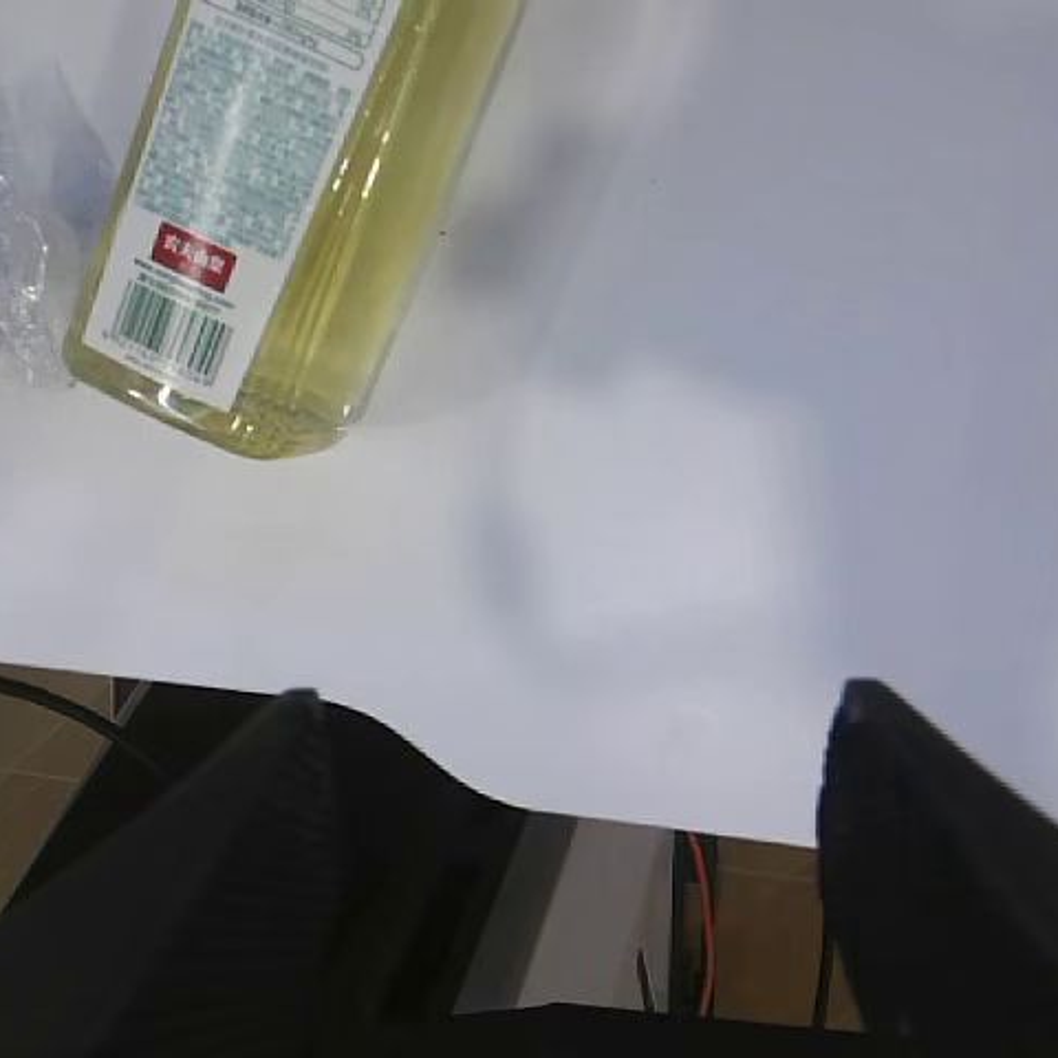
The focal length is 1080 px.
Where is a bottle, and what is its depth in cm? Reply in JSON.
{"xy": [305, 131], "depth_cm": 22.5}
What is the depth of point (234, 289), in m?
0.232
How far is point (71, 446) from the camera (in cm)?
31.2
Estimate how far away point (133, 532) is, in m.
0.313
